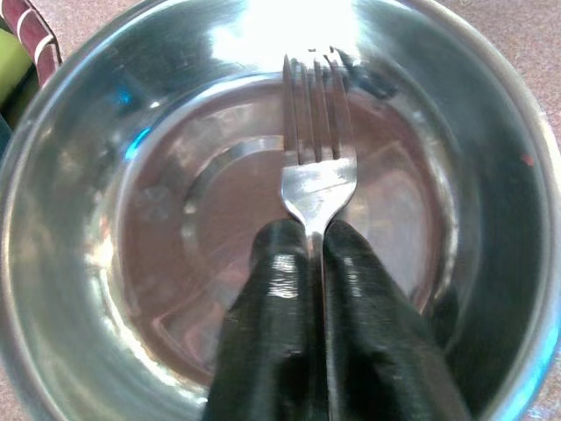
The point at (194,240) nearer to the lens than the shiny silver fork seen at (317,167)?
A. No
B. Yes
A.
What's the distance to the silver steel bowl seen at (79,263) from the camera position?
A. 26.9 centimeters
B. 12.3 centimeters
B.
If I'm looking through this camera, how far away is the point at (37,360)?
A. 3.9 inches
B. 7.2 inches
A.
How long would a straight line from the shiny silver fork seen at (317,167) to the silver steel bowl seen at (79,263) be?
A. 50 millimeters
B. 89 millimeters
B.
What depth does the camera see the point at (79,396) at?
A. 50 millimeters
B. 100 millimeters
B.
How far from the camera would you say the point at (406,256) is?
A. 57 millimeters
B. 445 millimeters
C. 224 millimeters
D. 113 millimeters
D.
